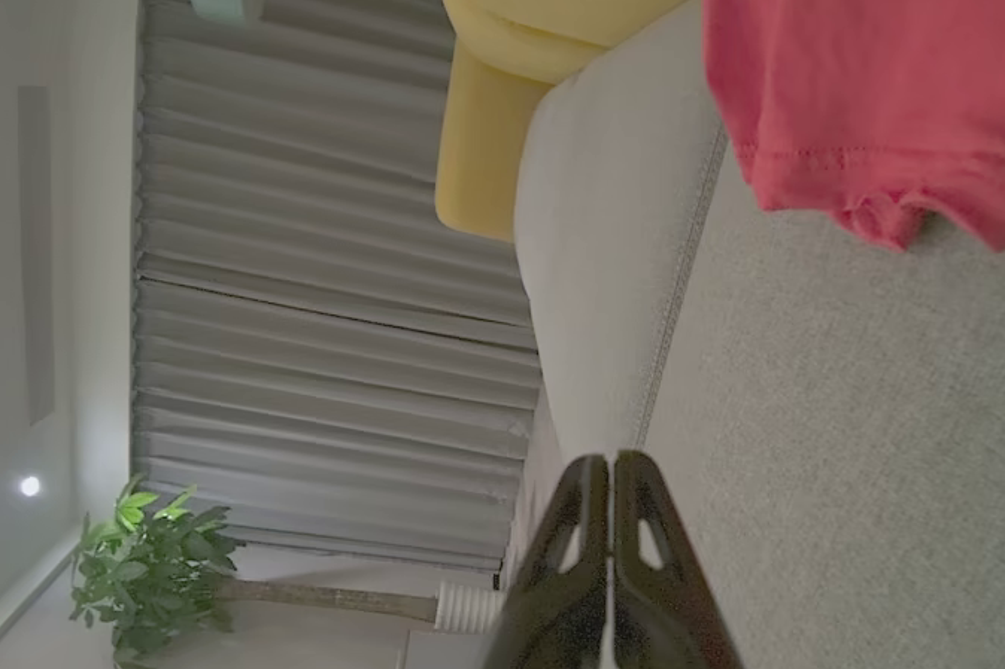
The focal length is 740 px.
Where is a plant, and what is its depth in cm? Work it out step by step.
Position in the image: (148, 568)
Opposite edges: (109, 519), (207, 631)
Span in the image = √((207 − 109)² + (631 − 519)²) = 149 px
Real span ≈ 65.9 cm
Depth = focal length × real span ÷ span in the image = 740 × 65.9 ÷ 149 = 327.3 cm
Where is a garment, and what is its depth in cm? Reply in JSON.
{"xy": [947, 18], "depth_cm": 15.2}
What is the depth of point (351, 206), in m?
3.486
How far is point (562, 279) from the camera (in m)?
1.033
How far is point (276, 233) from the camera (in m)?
3.481
